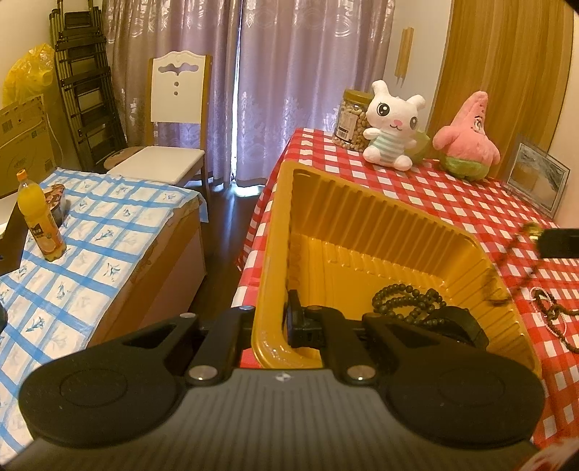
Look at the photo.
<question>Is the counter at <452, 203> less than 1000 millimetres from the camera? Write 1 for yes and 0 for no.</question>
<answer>1</answer>
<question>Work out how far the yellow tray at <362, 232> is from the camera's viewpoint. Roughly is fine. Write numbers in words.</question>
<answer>Two hundred eighty-one millimetres.</answer>
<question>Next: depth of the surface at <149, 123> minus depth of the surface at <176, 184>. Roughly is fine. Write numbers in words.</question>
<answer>Two hundred seventy-six millimetres.</answer>
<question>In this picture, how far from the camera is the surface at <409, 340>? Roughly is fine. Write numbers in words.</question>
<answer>Seventy-four millimetres.</answer>
